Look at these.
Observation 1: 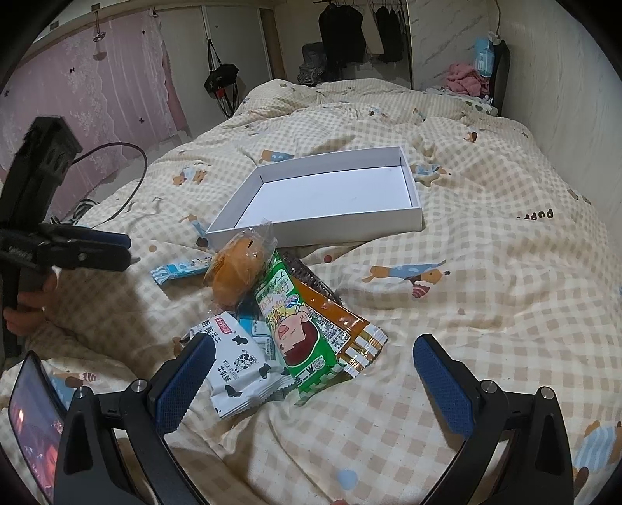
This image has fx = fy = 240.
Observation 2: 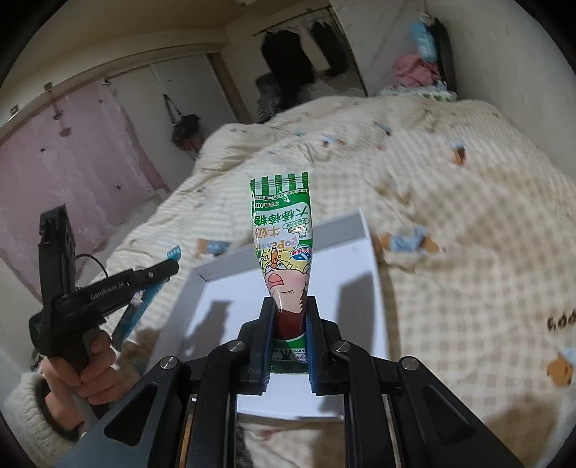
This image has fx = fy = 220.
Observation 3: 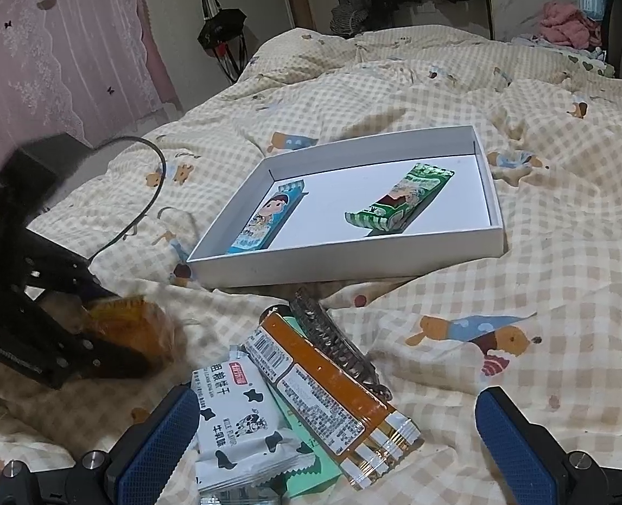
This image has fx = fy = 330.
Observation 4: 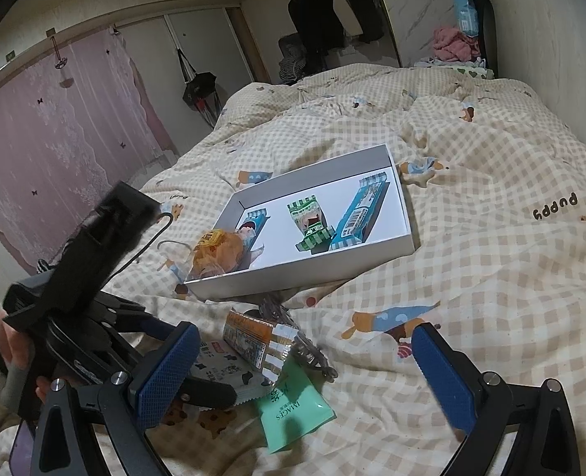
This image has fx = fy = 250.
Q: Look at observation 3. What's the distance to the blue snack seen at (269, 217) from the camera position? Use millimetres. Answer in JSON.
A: {"result_mm": 349}
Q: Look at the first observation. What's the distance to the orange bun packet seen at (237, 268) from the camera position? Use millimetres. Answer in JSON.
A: {"result_mm": 206}
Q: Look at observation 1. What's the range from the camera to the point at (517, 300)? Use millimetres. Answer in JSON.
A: {"result_mm": 112}
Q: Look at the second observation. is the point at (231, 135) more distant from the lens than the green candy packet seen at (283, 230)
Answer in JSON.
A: {"result": true}
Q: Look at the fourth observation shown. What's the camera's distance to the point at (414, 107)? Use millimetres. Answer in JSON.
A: {"result_mm": 387}
